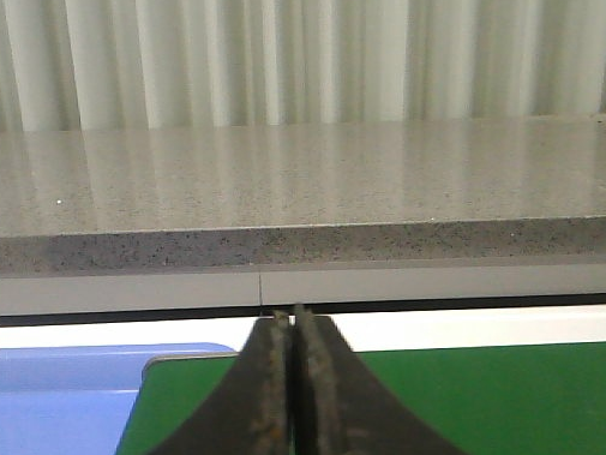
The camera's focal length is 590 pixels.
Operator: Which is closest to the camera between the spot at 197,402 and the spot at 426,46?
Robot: the spot at 197,402
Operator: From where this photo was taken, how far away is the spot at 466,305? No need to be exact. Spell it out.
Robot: twenty-four inches
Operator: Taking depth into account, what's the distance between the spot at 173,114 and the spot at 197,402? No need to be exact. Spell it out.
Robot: thirty-three inches
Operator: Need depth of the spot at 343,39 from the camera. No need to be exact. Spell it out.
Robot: forty-one inches
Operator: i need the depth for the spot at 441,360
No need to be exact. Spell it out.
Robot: fifteen inches
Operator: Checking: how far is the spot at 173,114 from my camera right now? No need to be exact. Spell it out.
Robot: forty-four inches
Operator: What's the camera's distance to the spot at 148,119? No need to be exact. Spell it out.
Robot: forty-four inches
